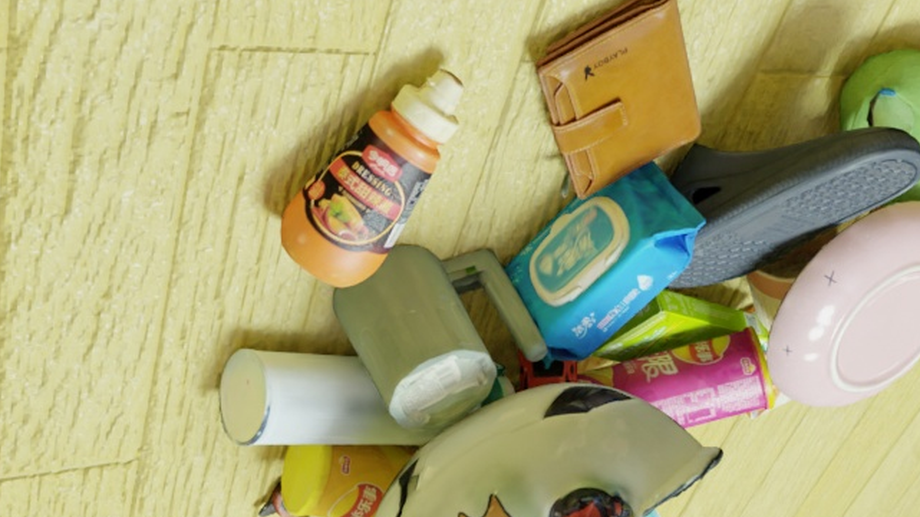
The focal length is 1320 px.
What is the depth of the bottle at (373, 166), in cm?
81.4
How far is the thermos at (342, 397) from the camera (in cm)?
97.4
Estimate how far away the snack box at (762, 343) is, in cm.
124.9
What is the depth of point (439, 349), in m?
0.88
